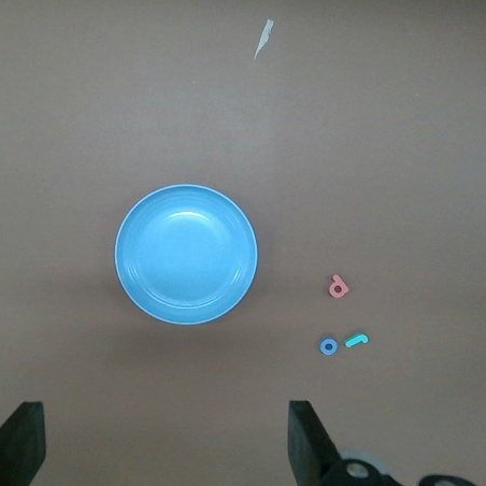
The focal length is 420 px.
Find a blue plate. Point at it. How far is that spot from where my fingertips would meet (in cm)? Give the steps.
Where the fingertips would meet: pixel (167, 410), depth ~ 16.4 cm
Blue plate: pixel (186, 245), depth ~ 60.0 cm
Forward = object depth - fingertip depth = 60.0 - 16.4 = 43.6 cm
Right of the fingertips ~ 0.0 cm
Down from the fingertips ~ -7.3 cm
Total distance = sqrt(forward**2 + right**2 + down**2) = sqrt(43.6**2 + 0.0**2 + (-7.3)**2) = 44.2 cm
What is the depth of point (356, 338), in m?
0.618
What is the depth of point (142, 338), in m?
0.625
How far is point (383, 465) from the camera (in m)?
0.647
